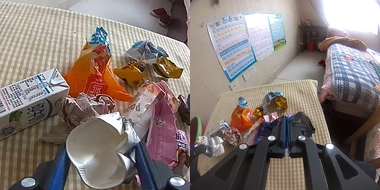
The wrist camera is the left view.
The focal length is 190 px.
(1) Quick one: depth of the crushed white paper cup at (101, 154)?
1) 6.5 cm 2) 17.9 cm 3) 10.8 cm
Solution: 3
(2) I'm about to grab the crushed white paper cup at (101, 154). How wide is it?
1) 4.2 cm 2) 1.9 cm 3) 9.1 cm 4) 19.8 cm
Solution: 1
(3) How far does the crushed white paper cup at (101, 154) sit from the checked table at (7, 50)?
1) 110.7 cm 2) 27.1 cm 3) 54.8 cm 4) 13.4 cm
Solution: 2
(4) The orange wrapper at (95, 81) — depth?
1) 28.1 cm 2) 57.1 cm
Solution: 1
